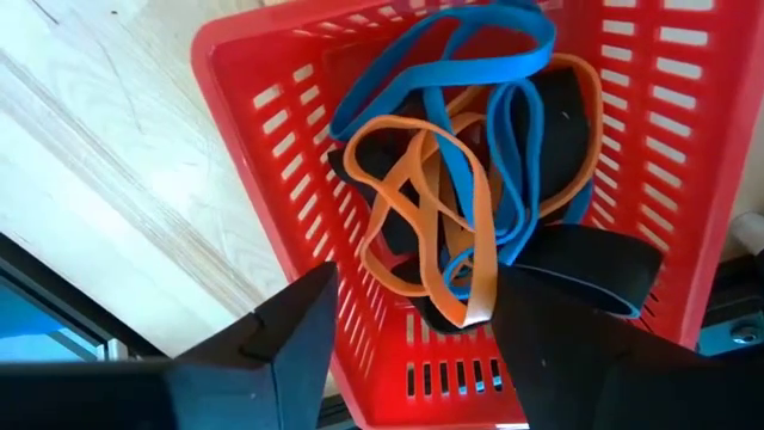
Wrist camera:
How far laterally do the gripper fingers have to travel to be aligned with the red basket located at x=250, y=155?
My estimate is 43 mm left.
